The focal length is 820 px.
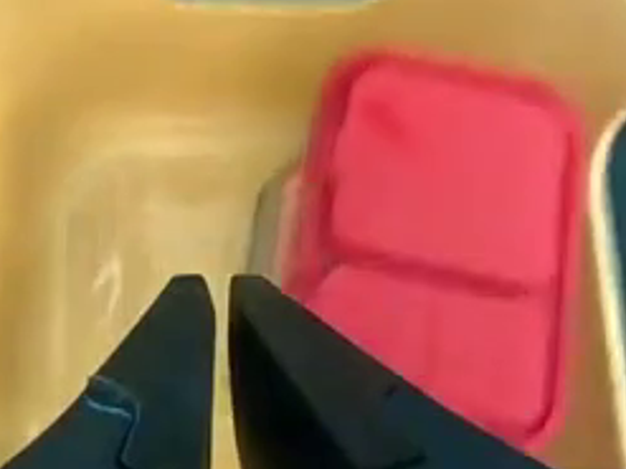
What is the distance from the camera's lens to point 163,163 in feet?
0.727

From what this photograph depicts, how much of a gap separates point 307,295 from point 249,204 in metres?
0.086

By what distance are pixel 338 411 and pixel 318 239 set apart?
7.1 cm

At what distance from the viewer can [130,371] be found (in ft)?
0.249

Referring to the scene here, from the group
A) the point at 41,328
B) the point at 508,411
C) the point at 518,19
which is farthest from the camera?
the point at 41,328

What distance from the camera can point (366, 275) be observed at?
140 mm

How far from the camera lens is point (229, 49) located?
193 millimetres

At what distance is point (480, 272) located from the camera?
143 millimetres

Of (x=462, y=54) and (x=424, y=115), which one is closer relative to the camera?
(x=424, y=115)

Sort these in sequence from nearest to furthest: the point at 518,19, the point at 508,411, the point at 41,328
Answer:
the point at 508,411 → the point at 518,19 → the point at 41,328

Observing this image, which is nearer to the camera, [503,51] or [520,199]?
[520,199]

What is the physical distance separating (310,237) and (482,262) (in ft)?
0.093

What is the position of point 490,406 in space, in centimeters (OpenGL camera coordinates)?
(2.7, -2.7, -13.9)

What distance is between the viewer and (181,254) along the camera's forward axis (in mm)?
217

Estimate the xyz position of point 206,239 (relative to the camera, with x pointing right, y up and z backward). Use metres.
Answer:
(-0.029, -0.001, -0.219)

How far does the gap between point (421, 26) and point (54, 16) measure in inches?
3.19

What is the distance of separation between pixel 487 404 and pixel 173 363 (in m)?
0.075

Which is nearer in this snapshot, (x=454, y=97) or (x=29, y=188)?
(x=454, y=97)

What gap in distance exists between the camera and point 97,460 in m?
0.060

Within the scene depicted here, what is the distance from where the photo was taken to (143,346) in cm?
8.1

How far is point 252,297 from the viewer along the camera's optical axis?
97 millimetres

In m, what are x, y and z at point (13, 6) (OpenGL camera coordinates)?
(-0.060, 0.046, -0.155)

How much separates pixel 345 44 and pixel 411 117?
0.173ft
